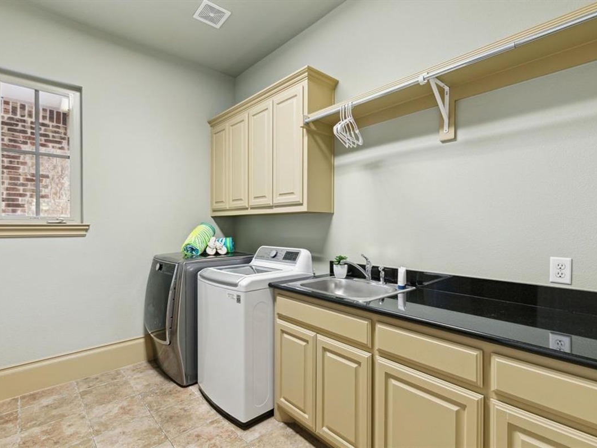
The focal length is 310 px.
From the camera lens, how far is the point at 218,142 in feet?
10.2

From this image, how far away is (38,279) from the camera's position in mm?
2270

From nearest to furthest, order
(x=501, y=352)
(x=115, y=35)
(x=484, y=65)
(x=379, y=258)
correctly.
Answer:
(x=501, y=352), (x=484, y=65), (x=379, y=258), (x=115, y=35)

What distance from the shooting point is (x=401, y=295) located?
5.37ft

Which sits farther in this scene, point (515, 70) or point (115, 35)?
point (115, 35)

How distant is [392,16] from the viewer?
6.51 feet

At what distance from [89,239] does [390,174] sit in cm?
241

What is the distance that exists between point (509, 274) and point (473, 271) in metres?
0.16

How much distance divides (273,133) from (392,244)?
1.22 meters

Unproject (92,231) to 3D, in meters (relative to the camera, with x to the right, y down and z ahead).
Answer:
(-1.71, 0.07, 2.50)

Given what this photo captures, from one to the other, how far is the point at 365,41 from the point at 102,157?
2.28 meters

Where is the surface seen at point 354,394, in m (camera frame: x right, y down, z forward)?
(0.26, 0.81, 1.46)

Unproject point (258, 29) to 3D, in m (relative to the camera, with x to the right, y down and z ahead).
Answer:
(-0.34, -1.64, 2.59)

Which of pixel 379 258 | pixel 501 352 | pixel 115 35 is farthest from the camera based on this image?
pixel 115 35

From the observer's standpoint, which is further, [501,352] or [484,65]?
[484,65]

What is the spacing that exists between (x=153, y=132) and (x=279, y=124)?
4.31 ft

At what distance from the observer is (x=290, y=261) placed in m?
2.35

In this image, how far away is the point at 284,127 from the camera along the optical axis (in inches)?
90.9

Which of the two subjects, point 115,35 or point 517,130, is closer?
point 517,130

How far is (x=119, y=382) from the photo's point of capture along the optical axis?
2363 millimetres

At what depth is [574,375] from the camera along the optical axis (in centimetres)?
89

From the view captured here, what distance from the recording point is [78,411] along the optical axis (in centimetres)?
199

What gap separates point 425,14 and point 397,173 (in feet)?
3.05
